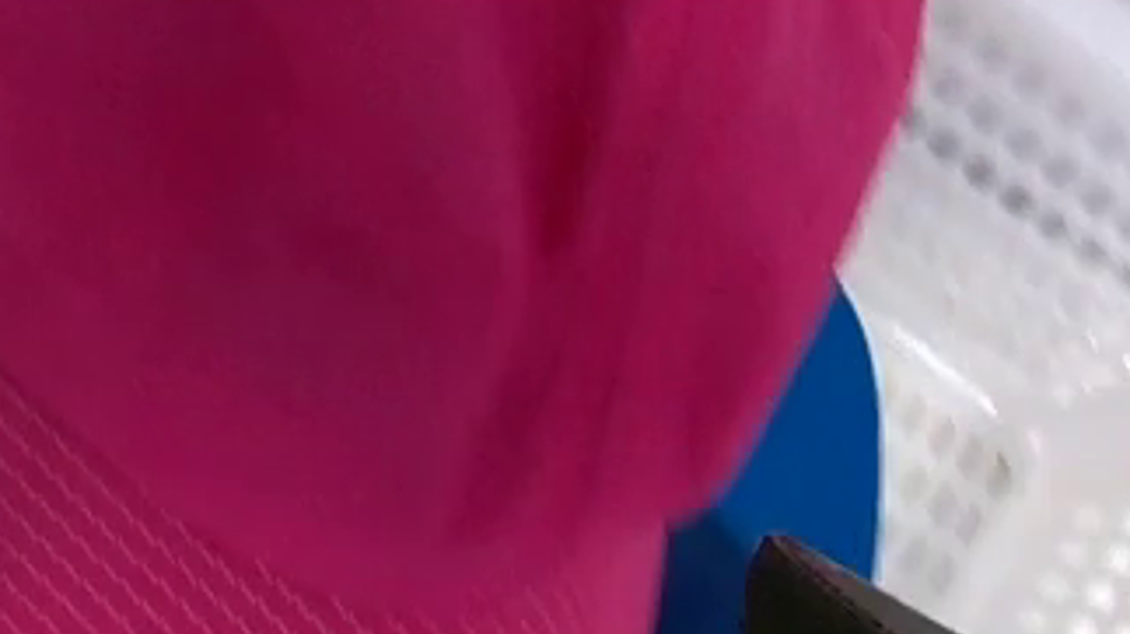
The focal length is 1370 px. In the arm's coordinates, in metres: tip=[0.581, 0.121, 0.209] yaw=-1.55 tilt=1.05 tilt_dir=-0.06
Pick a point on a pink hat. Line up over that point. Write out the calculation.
Pink hat: at (295, 415)
Going straight down, the gripper lands at: (306, 587)
Error right in the image ≈ -0.003 m
Error up in the image ≈ 0.022 m
Image right, in the arm's axes = (cos(yaw), sin(yaw)) = (cos(-1.55), sin(-1.55)) = (0.021, -1.000)
Image up, in the arm's axes = (-sin(yaw), cos(yaw)) = (1.000, 0.021)
Move = error right * image right + error up * image up = -0.003 * (0.021, -1.000) + 0.022 * (1.000, 0.021) = (0.022, 0.003) m
Target = tip + move = (0.581, 0.121) + (0.022, 0.003) = (0.603, 0.124) m
Distance to move = sqrt(0.022^2 + 0.003^2) = 0.022 m
Lined up before moving (within 0.02 m)? 0.022 >= 0.02, so no
